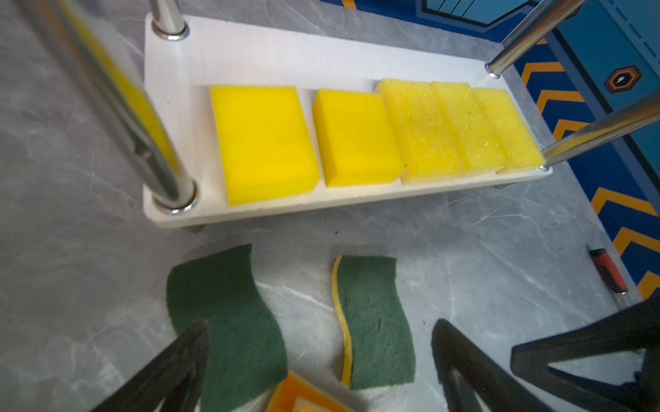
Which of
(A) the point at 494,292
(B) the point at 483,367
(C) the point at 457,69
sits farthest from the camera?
(C) the point at 457,69

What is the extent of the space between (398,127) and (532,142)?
0.213 meters

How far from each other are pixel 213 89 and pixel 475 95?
312 millimetres

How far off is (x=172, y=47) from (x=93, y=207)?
0.505 feet

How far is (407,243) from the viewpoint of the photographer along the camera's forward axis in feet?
0.977

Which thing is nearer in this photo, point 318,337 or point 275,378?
point 275,378

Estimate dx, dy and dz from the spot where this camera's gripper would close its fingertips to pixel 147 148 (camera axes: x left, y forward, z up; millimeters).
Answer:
(78, 10, 73)

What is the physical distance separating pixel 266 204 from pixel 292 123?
65 mm

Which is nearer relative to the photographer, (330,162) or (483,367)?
(483,367)

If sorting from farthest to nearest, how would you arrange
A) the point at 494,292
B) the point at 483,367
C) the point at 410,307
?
the point at 494,292 → the point at 410,307 → the point at 483,367

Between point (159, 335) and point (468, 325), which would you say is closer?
point (159, 335)

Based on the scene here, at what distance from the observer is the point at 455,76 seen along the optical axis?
1.133 ft

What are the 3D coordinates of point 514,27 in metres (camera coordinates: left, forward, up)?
(-0.491, 0.588, 0.416)

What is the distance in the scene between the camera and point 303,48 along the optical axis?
0.869 ft

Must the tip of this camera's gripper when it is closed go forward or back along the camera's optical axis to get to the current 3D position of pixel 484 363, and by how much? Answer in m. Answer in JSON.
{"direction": "back", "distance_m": 0.024}

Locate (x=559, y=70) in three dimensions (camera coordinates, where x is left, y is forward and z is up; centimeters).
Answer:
(-56.1, 54.5, 29.1)

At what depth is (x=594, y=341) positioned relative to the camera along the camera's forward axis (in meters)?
0.109

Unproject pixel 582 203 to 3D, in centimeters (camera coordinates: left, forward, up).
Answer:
(-51.0, 45.2, -0.2)

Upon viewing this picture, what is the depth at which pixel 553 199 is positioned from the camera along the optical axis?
0.427 meters

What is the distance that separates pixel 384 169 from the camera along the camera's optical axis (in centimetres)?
20.7

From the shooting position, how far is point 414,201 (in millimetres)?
325

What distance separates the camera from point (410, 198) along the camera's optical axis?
32.4 centimetres

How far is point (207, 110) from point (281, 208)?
0.342ft

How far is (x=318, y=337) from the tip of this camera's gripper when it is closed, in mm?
154

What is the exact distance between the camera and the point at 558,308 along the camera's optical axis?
0.340 meters

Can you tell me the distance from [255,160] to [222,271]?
9.8 cm

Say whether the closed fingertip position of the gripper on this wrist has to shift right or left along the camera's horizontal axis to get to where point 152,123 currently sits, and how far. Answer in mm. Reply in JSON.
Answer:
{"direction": "left", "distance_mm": 73}
